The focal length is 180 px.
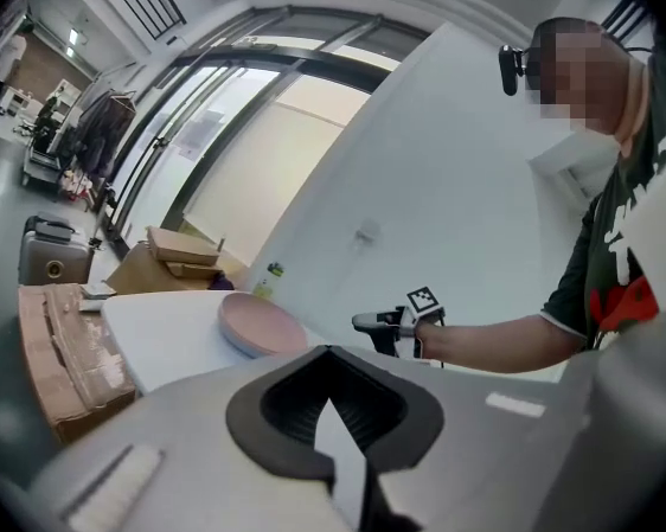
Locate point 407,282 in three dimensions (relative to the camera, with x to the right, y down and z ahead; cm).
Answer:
(33.4, 7.6, 77.3)

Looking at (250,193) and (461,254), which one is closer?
(461,254)

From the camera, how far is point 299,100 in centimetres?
117.7

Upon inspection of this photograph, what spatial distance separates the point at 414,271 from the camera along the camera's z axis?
2.541 feet

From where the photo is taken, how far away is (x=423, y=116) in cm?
79.8

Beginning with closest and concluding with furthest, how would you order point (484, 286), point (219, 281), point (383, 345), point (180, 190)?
point (383, 345)
point (219, 281)
point (484, 286)
point (180, 190)

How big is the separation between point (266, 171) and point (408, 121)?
976 mm

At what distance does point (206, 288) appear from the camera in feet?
1.995

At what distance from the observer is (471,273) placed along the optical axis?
30.39 inches

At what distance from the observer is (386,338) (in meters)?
0.351

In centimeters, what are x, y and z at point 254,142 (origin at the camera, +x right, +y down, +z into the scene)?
(-61.3, -95.8, 115.2)

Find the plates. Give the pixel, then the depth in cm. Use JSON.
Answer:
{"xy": [257, 321], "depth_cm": 48.9}

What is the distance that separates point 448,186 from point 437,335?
819 mm

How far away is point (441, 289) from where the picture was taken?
770mm

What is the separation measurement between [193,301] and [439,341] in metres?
0.594

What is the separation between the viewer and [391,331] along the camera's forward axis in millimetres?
349

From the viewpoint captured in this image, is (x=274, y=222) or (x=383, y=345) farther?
(x=274, y=222)

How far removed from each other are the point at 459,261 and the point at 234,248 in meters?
1.334
